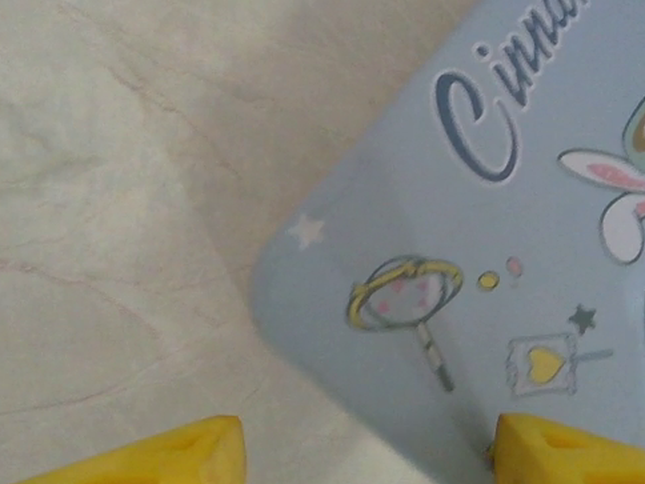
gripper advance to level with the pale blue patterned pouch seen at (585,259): 2.3 centimetres
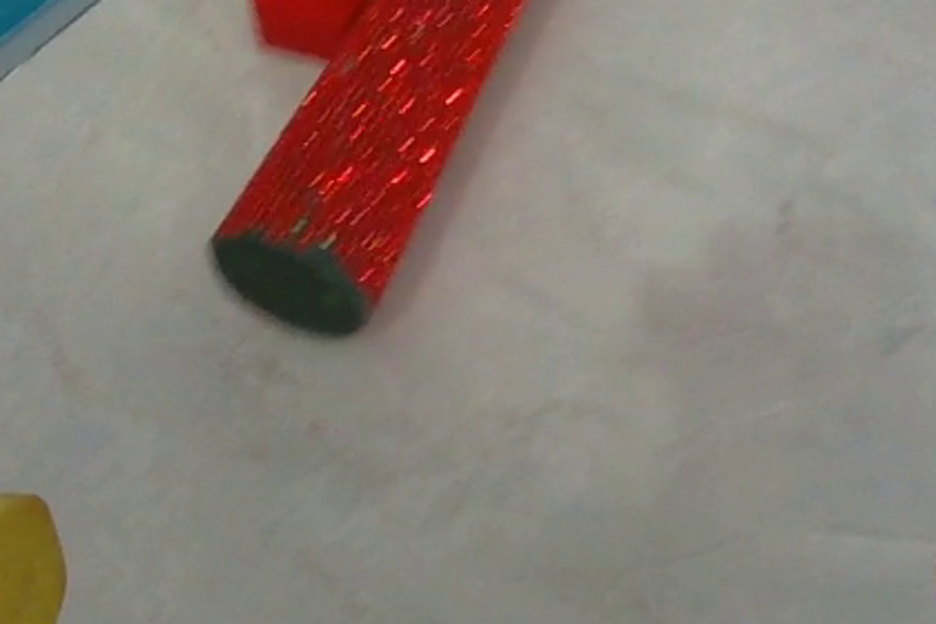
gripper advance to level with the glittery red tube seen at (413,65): 14.1 centimetres
